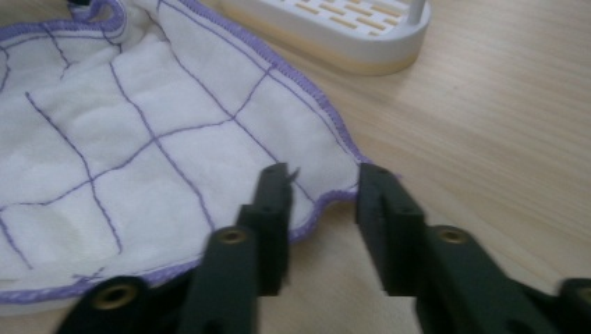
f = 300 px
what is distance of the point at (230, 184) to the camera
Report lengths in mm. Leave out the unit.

139

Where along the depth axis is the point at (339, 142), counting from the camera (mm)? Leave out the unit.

141

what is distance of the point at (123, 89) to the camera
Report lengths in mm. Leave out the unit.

187

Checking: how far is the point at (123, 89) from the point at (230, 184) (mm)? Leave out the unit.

107

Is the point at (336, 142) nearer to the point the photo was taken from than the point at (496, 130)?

Yes

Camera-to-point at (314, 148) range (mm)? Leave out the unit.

137

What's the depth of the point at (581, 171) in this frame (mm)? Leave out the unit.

144

